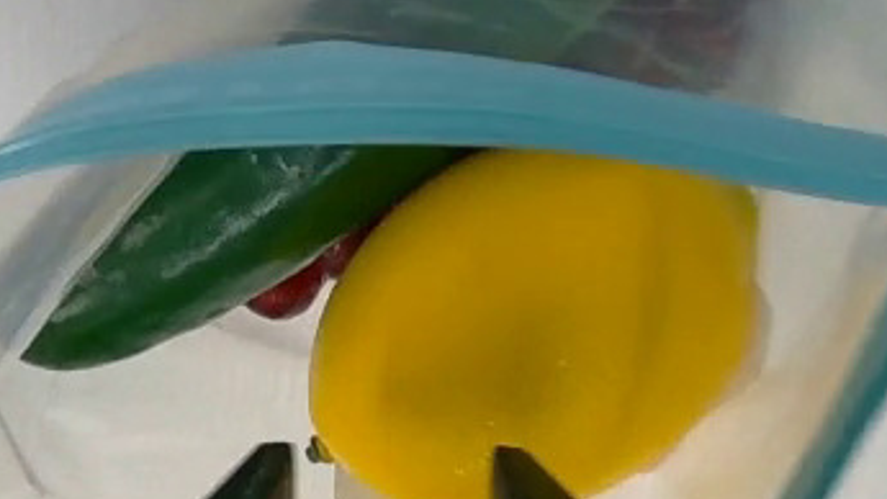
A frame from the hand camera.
lens-to-yellow lemon located at (559, 304) distance: 171 millimeters.
claw tip to the cucumber located at (240, 212) distance: 57 millimeters.
side offset from the fingertips to the yellow lemon located at (559, 304): Right 29 millimeters.
